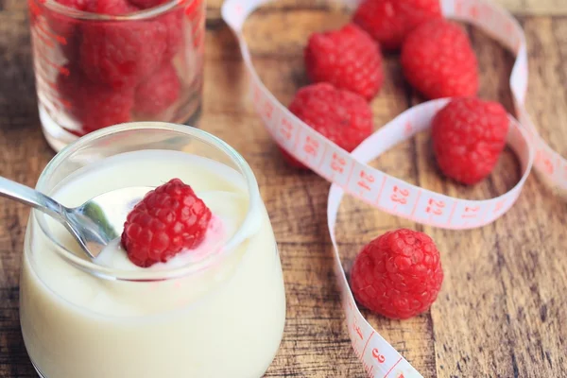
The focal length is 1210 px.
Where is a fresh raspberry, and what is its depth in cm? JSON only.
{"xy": [398, 274], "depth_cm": 30.9}
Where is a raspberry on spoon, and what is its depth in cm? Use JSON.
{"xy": [164, 224], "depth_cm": 26.2}
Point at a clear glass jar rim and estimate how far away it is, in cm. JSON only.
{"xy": [152, 273], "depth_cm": 25.3}
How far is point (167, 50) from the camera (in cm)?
34.0
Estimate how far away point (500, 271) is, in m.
0.336
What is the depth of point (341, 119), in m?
0.359
